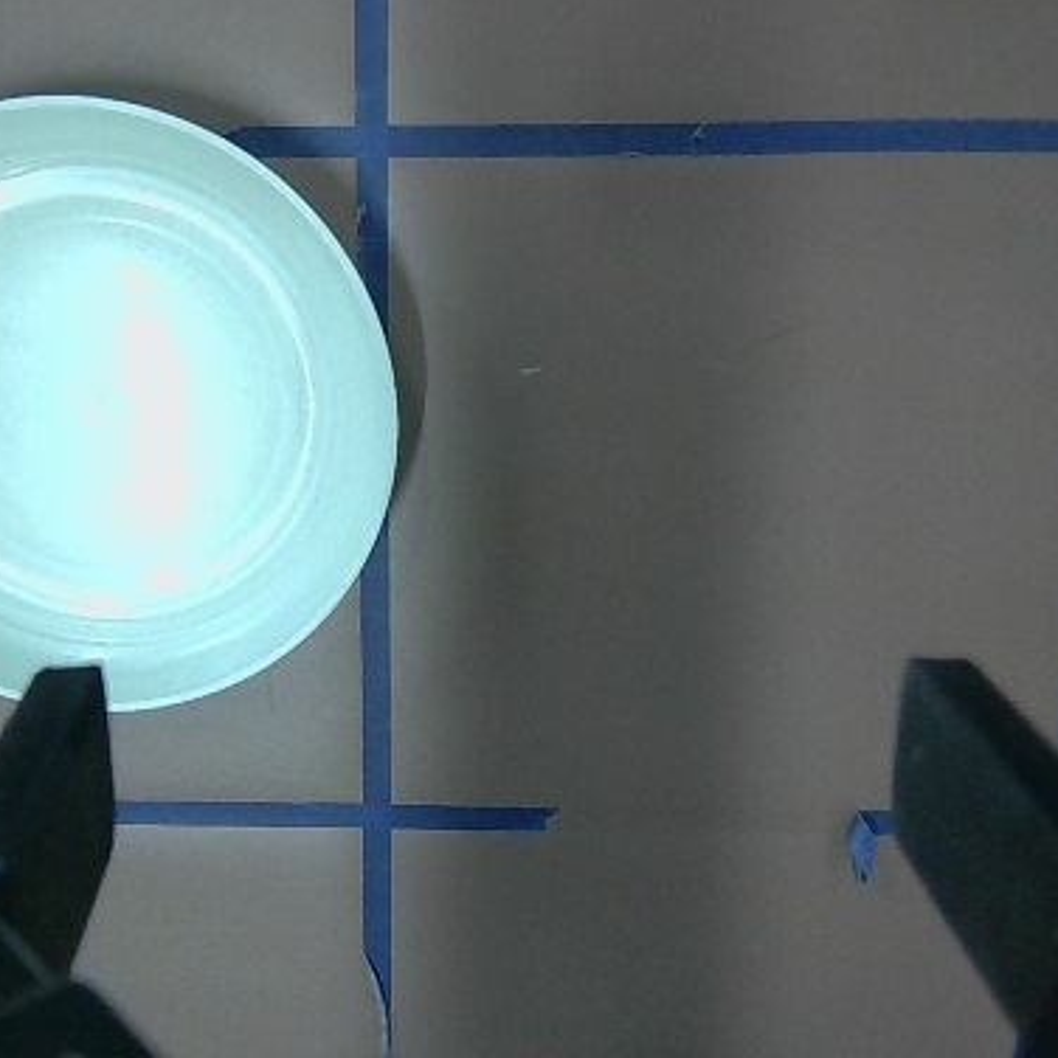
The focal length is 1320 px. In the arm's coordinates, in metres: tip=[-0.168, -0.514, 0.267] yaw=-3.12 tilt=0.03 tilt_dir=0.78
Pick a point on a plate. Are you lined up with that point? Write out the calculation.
Plate: at (80, 375)
Where the gripper would land: (479, 310)
Error right in the image ≈ -0.128 m
Error up in the image ≈ -0.019 m
Image right, in the arm's axes = (cos(yaw), sin(yaw)) = (cos(-3.12), sin(-3.12)) = (-1.000, -0.022)
Image up, in the arm's axes = (-sin(yaw), cos(yaw)) = (0.022, -1.000)
Move = error right · image right + error up · image up = -0.128 · (-1.000, -0.022) + (-0.019) · (0.022, -1.000) = (0.128, 0.022) m
New position = tip + move = (-0.168, -0.514) + (0.128, 0.022) = (-0.040, -0.492) m
Length of the move = √(0.128² + 0.022²) = 0.130 m
Lined up (within 0.02 m)? 0.130 ≥ 0.02, so no
